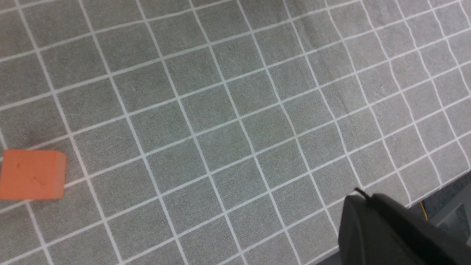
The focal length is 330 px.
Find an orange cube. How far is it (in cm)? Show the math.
Location: (33, 168)
Opposite edges: (32, 199), (33, 150)
Span in the image = sqrt((33 - 32)**2 + (199 - 150)**2) = 49 px
True span ~ 3.5 cm
Distance from the camera = focal length * true span / span in the image = 330 * 3.5 / 49 = 23.6 cm
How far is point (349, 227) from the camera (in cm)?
10.7
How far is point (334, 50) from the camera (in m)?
0.367
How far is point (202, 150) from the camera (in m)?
0.313
